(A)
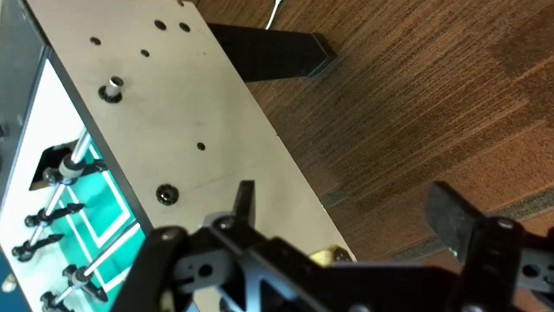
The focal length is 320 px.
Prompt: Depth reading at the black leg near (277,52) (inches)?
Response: 32.2

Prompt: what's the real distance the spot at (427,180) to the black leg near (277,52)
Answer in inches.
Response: 22.6

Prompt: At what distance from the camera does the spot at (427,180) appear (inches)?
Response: 37.1

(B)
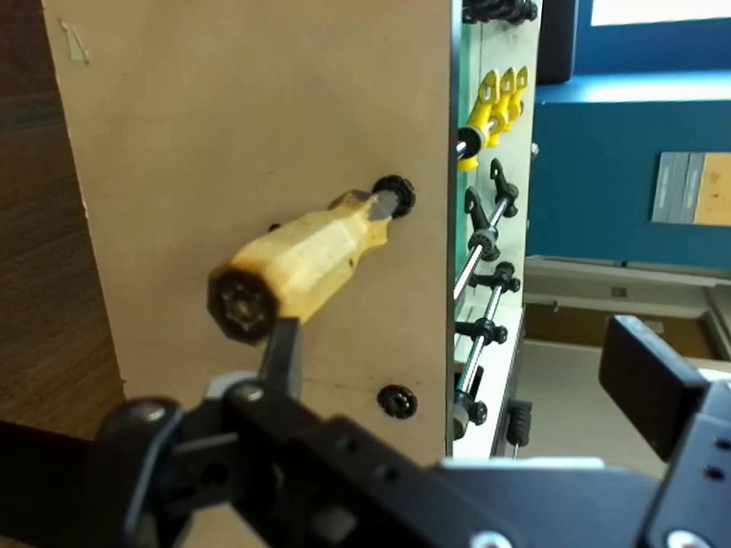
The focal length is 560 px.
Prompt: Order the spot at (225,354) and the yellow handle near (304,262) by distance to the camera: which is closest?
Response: yellow handle near (304,262)

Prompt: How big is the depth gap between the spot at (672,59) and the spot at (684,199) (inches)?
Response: 23.8

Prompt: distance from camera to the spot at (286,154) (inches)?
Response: 14.2

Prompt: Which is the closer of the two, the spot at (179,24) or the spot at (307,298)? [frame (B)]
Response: spot at (307,298)

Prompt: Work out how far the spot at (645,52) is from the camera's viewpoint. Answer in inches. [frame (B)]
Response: 92.4

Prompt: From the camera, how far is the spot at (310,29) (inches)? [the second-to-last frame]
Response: 41.2

